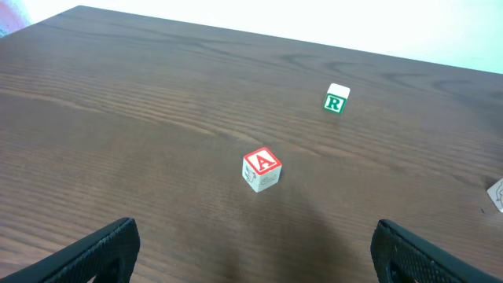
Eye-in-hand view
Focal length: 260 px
**Question:** Measure the width of the block at (261,162) from the image. In centimetres, please. Use a full sentence.
**Answer:** For the block at (261,162), the width is 4.1 centimeters.

